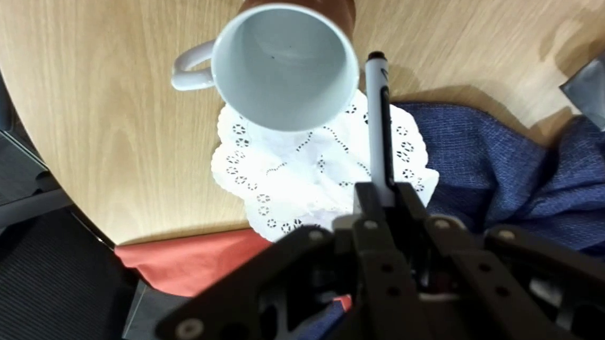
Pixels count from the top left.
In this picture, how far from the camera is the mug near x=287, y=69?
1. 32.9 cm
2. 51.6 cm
1. 32.9 cm
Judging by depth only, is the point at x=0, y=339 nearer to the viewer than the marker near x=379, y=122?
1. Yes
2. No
2. No
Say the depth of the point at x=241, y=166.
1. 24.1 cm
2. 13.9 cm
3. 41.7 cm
3. 41.7 cm
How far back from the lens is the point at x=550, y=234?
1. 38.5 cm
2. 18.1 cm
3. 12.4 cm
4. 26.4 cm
1. 38.5 cm
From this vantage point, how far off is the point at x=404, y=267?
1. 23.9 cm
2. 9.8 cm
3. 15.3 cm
2. 9.8 cm
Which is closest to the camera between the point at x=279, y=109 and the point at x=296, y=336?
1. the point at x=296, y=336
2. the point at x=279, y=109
1. the point at x=296, y=336
